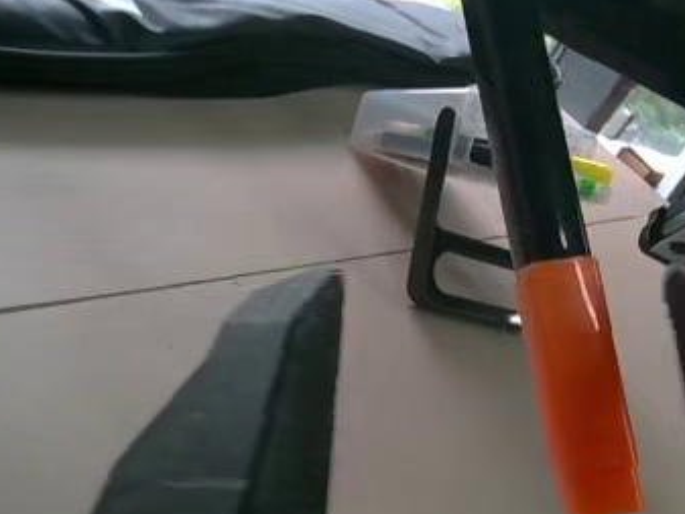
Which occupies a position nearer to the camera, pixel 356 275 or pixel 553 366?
pixel 553 366

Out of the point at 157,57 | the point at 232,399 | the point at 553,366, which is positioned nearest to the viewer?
the point at 232,399

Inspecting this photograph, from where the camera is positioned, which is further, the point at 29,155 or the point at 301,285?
the point at 29,155

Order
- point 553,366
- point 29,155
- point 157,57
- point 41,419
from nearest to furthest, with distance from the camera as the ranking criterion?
point 553,366
point 41,419
point 29,155
point 157,57

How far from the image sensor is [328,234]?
0.35m

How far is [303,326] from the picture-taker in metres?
0.09

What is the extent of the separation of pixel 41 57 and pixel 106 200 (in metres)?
0.06

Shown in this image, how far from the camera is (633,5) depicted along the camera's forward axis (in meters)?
0.12

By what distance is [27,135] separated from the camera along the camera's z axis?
30.7cm

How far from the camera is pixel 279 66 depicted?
412 millimetres

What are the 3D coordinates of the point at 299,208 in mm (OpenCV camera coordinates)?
(-18, -21, 358)

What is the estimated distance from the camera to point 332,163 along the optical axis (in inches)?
15.82

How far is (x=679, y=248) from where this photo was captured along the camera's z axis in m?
0.14

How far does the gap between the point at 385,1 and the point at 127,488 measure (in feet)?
1.55

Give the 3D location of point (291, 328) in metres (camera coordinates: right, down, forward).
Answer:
(-0.005, 0.008, 0.089)

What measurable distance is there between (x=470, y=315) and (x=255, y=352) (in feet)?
0.92

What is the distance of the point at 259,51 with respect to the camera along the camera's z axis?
39.5 cm

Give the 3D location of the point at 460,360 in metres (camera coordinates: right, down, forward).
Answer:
(0.049, 0.043, 0.327)

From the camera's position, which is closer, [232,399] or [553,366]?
[232,399]

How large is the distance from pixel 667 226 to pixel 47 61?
25.2cm

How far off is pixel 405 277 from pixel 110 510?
0.29 meters

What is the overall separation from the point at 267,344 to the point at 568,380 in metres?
0.04

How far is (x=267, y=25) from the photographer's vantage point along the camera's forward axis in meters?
0.39
